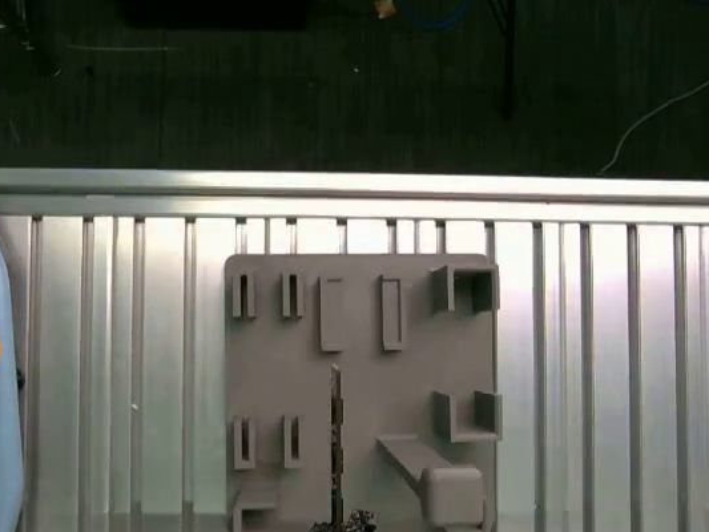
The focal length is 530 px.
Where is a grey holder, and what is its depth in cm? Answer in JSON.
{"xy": [405, 322], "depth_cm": 39.8}
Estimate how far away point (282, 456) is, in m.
0.401
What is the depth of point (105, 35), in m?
1.210
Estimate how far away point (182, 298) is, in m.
0.408
